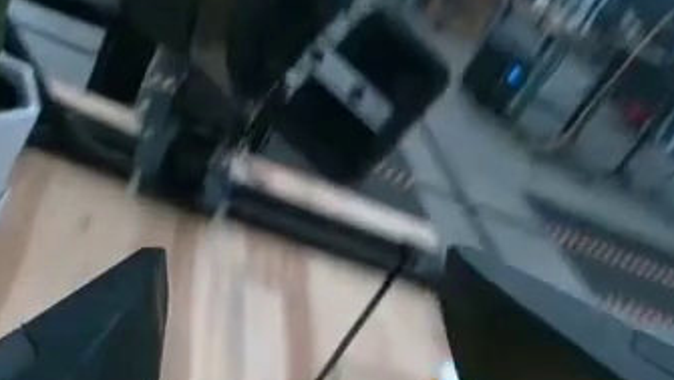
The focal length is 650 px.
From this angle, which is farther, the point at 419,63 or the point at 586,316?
the point at 419,63

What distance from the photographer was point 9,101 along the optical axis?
1.752ft

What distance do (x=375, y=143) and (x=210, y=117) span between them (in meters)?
0.482

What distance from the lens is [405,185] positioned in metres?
3.505

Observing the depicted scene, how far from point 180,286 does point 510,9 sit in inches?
204.17

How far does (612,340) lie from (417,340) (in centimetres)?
73.3

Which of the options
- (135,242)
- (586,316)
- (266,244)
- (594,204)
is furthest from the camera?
(594,204)

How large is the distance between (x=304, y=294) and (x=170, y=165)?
217 millimetres

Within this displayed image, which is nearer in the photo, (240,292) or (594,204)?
(240,292)

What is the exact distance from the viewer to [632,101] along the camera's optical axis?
532.6 cm

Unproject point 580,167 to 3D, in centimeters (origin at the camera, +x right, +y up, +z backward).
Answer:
(187.6, 18.0, -541.3)

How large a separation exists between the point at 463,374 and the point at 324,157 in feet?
0.525

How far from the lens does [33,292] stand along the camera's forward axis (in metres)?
0.544

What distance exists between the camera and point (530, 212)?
409.7 centimetres

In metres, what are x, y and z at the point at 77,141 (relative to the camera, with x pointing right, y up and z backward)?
(-0.305, 0.056, -0.732)

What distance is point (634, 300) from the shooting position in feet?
12.158

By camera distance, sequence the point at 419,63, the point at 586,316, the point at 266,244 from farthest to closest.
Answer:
the point at 266,244
the point at 419,63
the point at 586,316

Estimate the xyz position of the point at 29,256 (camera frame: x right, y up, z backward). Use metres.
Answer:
(-0.286, -0.062, -0.575)

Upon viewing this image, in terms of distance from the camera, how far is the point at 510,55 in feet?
17.922

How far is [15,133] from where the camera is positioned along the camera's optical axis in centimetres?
51.1

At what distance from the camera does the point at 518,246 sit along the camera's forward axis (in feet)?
11.680

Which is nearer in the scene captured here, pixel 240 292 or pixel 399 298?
pixel 240 292

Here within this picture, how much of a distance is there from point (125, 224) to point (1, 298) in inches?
7.23
